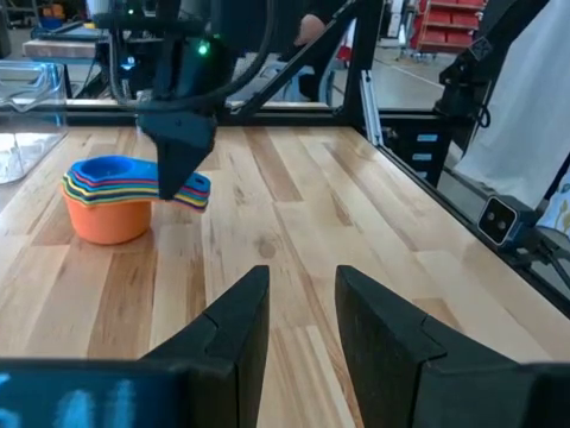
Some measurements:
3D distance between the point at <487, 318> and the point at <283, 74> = 550mm
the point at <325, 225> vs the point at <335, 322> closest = The point at <335, 322>
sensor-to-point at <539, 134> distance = 2540mm
